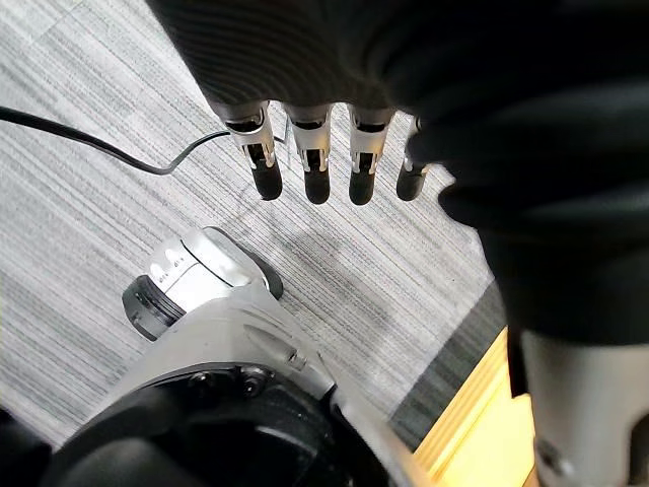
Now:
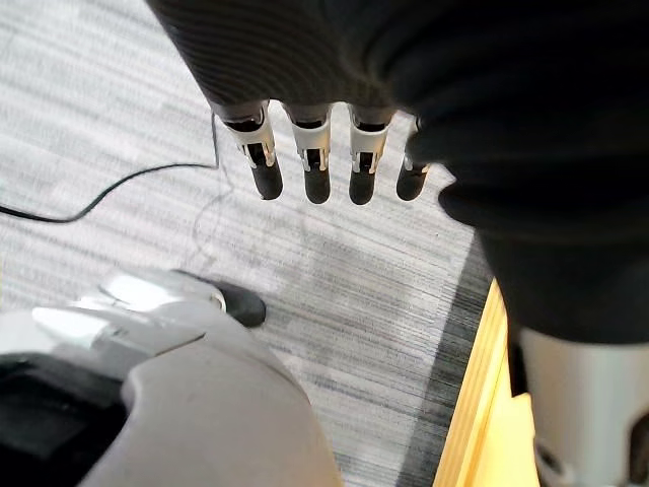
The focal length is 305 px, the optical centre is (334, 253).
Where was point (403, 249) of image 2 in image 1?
[419, 280]
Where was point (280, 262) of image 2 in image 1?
[308, 254]
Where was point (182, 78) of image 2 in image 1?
hidden
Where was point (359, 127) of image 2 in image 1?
on the gripper
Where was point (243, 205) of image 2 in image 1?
[294, 191]
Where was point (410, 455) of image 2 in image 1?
hidden
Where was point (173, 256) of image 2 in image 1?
[216, 215]
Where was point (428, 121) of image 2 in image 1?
on the gripper
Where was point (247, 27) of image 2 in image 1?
on the gripper
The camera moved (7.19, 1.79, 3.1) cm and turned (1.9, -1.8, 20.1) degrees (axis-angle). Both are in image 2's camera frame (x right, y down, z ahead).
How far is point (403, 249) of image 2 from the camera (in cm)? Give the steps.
Same point in image 1: (419, 280)
Lens distortion: small
With the camera's turn undone = (419, 280) rotated by (-1.9, 1.8, -20.1) degrees = (435, 257)
Parallax in x = 435 - 403 = 32 px
Pixels from centre = 435 - 334 = 101 px
Depth = (focal length * move right - pixels from centre * move ahead) / parallax = (305 * 7.19 - 101 * 3.1) / 32 = (2192.95 - 313.1) / 32 = 1879.85 / 32 = 58.7 cm
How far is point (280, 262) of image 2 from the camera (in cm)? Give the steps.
Same point in image 1: (308, 254)
Lens distortion: small
With the camera's turn undone = (308, 254) rotated by (-1.9, 1.8, -20.1) degrees = (321, 271)
Parallax in x = 321 - 280 = 41 px
Pixels from centre = 321 - 334 = -13 px
Depth = (focal length * move right - pixels from centre * move ahead) / parallax = (305 * 7.19 - (-13) * 3.1) / 41 = (2192.95 - (-40.3)) / 41 = 2233.25 / 41 = 54.5 cm
